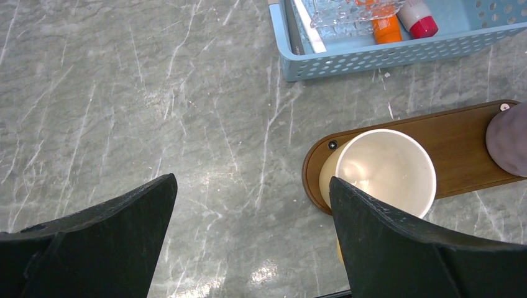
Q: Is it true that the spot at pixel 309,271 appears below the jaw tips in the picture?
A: yep
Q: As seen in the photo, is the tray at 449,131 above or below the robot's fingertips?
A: above
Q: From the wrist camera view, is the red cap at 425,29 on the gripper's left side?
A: nope
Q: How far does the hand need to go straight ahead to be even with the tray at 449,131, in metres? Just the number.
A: 0.143
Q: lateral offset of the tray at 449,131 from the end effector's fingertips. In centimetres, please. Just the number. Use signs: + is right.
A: 23.1
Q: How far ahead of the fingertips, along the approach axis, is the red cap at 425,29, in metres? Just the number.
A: 0.250
